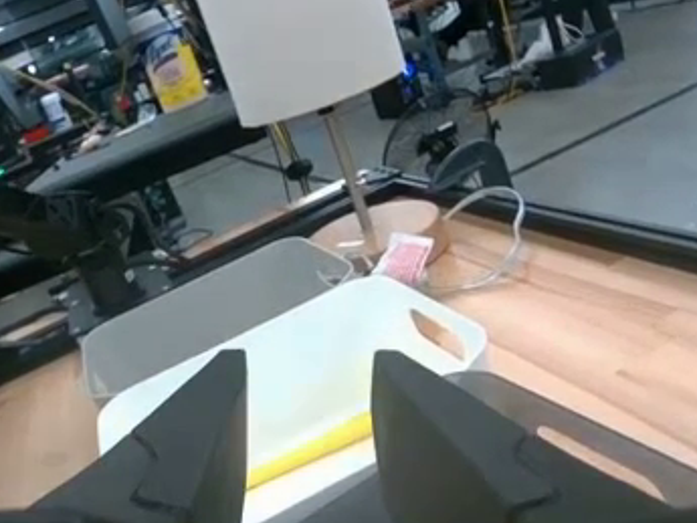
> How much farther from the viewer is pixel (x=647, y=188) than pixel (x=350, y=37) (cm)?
~210.3 cm.
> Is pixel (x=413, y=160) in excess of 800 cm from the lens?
No.
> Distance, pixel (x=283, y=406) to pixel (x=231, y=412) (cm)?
~31.1 cm.
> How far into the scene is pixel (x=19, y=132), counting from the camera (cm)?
~387.4 cm.
